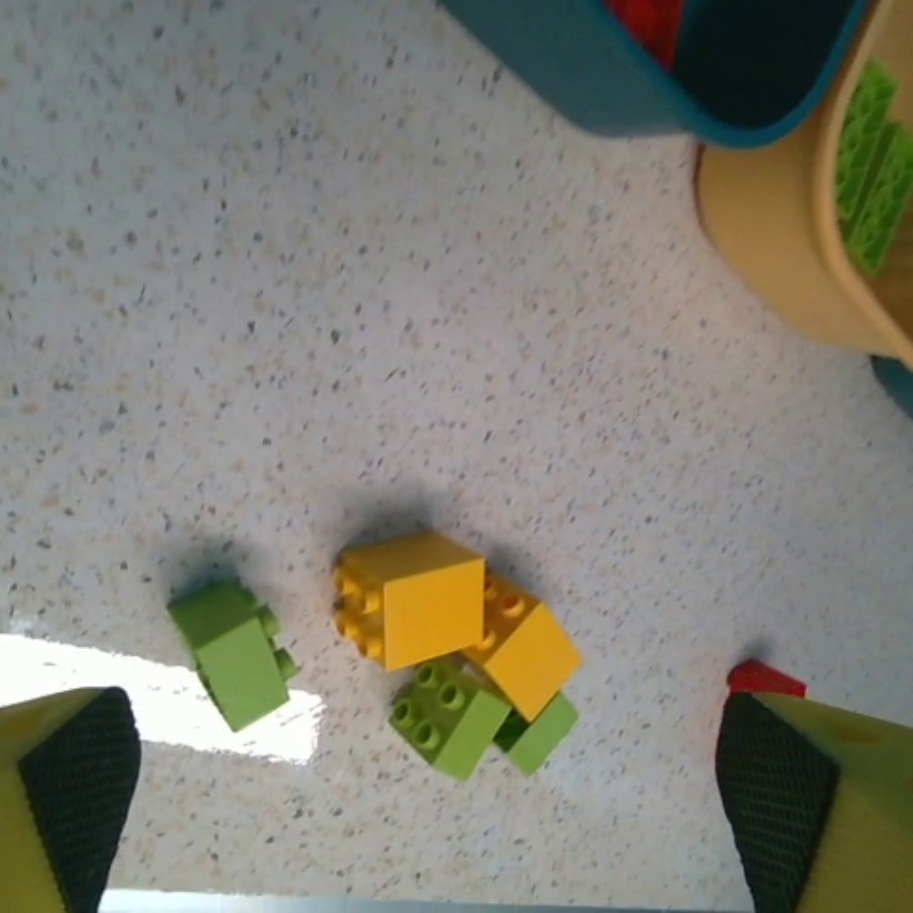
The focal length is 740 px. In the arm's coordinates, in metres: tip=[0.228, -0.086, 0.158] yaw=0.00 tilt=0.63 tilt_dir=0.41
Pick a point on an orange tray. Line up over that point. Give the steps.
Orange tray: pixel (797, 265)
Where the gripper would land: (147, 474)
Gap right in the image ≈ 0.231 m
Gap up in the image ≈ 0.060 m
Image right, in the arm's axes = (cos(yaw), sin(yaw)) = (cos(0.00), sin(0.00)) = (1.000, 0.000)
Image up, in the arm's axes = (-sin(yaw), cos(yaw)) = (0.000, 1.000)
Move = gap right × image right + gap up × image up = 0.231 × (1.000, 0.000) + 0.060 × (0.000, 1.000) = (0.231, 0.060) m
Goal = tip + move = (0.228, -0.086) + (0.231, 0.060) = (0.459, -0.026) m
Length of the move = √(0.231² + 0.060²) = 0.239 m
Lined up before the move (within 0.02 m)? 0.239 ≥ 0.02, so no
